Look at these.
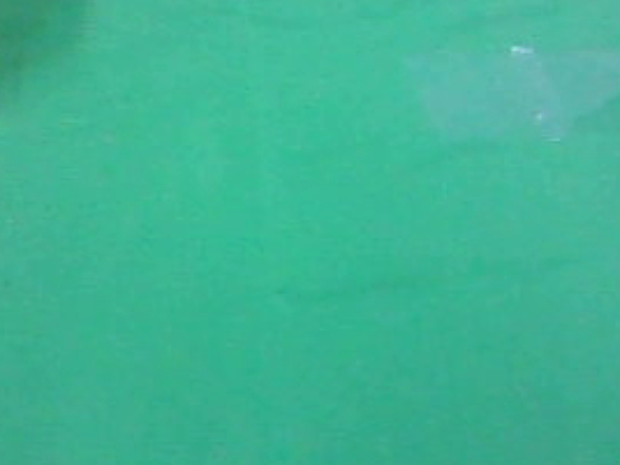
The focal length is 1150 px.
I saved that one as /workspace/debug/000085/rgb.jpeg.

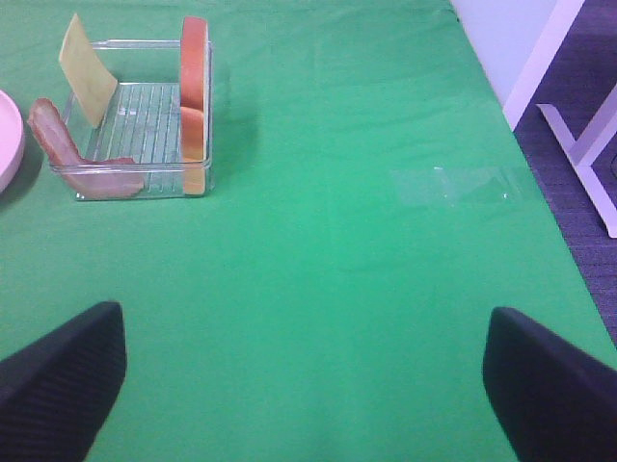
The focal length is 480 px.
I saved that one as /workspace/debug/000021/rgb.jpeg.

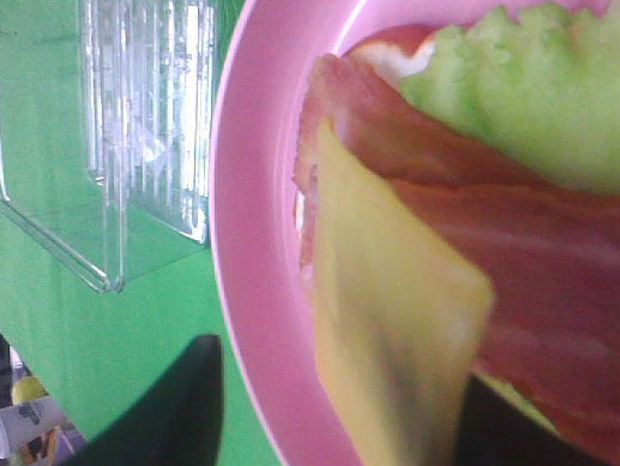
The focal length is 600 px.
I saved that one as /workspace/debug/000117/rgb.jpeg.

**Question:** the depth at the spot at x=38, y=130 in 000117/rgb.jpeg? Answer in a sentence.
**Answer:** The camera is separated from the spot at x=38, y=130 in 000117/rgb.jpeg by 13.6 inches.

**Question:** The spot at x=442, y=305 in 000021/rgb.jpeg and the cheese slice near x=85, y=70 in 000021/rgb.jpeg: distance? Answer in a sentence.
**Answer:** Between the spot at x=442, y=305 in 000021/rgb.jpeg and the cheese slice near x=85, y=70 in 000021/rgb.jpeg, the distance is 15.5 inches.

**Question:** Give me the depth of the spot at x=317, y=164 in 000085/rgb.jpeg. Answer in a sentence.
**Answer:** The distance between the lens and the spot at x=317, y=164 in 000085/rgb.jpeg is 17.5 inches.

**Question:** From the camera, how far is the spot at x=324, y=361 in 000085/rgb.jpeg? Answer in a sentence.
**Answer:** From where the picture was taken, the spot at x=324, y=361 in 000085/rgb.jpeg is about 15.5 inches away.

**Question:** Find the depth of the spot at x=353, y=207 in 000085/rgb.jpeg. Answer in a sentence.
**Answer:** The spot at x=353, y=207 in 000085/rgb.jpeg appears at a camera distance of 17.1 inches.

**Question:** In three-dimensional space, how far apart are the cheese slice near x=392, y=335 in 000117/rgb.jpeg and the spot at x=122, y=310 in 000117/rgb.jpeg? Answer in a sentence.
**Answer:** Taking depth into account, the cheese slice near x=392, y=335 in 000117/rgb.jpeg and the spot at x=122, y=310 in 000117/rgb.jpeg are 10.4 inches apart.

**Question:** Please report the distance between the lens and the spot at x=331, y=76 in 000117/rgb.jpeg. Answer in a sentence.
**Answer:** The camera depth at the spot at x=331, y=76 in 000117/rgb.jpeg is 6.0 inches.

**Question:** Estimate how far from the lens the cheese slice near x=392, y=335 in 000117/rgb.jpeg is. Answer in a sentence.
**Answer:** Looking through the camera, the cheese slice near x=392, y=335 in 000117/rgb.jpeg is about 3.9 inches away.

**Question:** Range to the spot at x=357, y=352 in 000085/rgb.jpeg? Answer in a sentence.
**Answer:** From the lens, the spot at x=357, y=352 in 000085/rgb.jpeg is about 15.7 inches away.

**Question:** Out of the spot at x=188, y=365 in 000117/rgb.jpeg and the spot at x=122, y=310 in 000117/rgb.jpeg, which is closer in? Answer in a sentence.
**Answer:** Of the spot at x=188, y=365 in 000117/rgb.jpeg and the spot at x=122, y=310 in 000117/rgb.jpeg, the one in front from the camera's view is the spot at x=188, y=365 in 000117/rgb.jpeg.

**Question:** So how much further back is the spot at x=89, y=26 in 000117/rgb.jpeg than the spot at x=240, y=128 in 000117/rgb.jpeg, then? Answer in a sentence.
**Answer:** The distance from the camera to the spot at x=89, y=26 in 000117/rgb.jpeg exceeds that to the spot at x=240, y=128 in 000117/rgb.jpeg by 4.2 inches.

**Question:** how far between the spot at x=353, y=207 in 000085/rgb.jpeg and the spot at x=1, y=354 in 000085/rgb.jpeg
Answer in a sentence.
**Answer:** Measured in 3D, the distance from the spot at x=353, y=207 in 000085/rgb.jpeg to the spot at x=1, y=354 in 000085/rgb.jpeg is 5.5 inches.

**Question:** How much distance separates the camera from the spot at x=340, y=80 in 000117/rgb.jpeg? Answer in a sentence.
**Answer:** Measured from the camera, the spot at x=340, y=80 in 000117/rgb.jpeg is 5.9 inches away.

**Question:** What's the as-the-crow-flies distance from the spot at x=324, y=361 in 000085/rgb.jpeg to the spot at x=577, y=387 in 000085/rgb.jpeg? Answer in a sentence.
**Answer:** The 3D distance between the spot at x=324, y=361 in 000085/rgb.jpeg and the spot at x=577, y=387 in 000085/rgb.jpeg comes to 3.3 inches.

